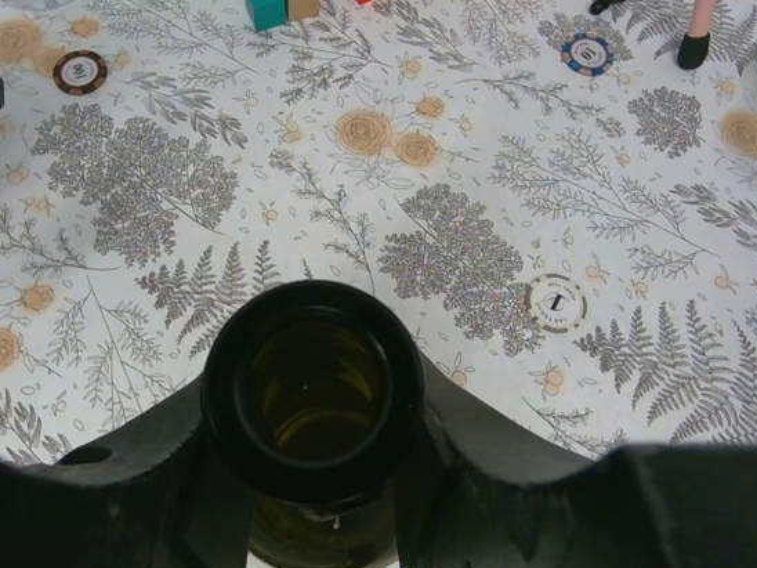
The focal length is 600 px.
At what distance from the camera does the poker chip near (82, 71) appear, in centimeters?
Its depth is about 44.3 centimeters.

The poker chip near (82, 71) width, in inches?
Around 1.5 inches across.

